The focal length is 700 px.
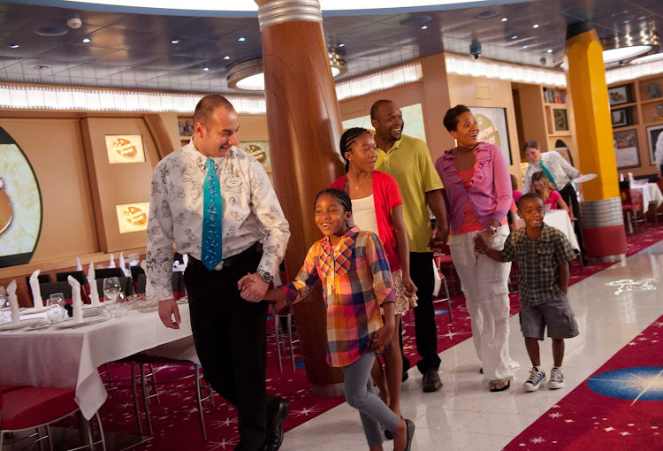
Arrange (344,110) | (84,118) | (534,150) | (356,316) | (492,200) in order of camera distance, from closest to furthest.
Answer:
1. (356,316)
2. (492,200)
3. (534,150)
4. (84,118)
5. (344,110)

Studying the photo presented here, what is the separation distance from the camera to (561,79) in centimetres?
1594

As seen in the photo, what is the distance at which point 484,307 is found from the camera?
4129 millimetres

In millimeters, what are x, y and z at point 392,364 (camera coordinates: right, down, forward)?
(302, 684, 3434)

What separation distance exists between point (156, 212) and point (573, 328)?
2304 mm

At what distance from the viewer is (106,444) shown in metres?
4.28

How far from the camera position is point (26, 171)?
420 inches

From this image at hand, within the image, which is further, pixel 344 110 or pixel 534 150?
pixel 344 110

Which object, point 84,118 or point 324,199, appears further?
point 84,118

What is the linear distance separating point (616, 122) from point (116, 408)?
605 inches

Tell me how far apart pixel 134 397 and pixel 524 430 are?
2.48 metres

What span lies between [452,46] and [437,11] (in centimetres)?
278

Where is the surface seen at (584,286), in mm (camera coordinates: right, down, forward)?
(2735, 663, 7547)

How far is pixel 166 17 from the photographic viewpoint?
7.75 m

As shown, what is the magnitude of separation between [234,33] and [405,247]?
6.06 m

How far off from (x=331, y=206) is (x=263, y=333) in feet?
2.17

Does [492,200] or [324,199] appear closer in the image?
[324,199]

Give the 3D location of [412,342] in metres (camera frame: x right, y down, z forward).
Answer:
(0.70, 1.01, 6.05)

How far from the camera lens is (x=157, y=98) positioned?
12.2m

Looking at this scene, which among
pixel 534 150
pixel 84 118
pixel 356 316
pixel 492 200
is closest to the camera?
pixel 356 316

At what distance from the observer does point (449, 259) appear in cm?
810

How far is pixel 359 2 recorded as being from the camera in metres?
8.91

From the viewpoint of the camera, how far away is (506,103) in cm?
1365
